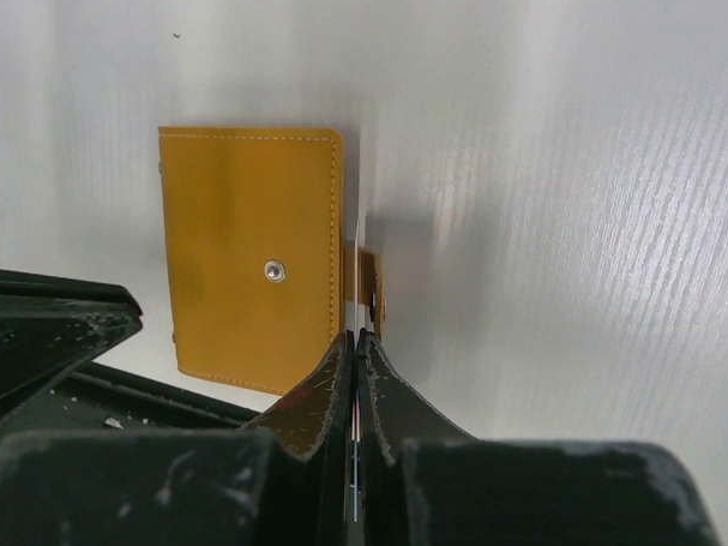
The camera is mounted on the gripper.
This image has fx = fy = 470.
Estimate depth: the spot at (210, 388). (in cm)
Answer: around 22.1cm
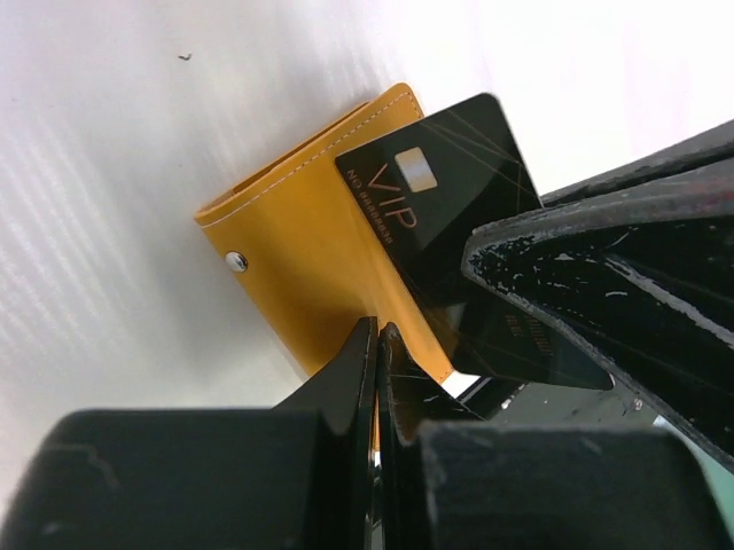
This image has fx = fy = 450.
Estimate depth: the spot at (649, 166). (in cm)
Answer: around 8.5cm
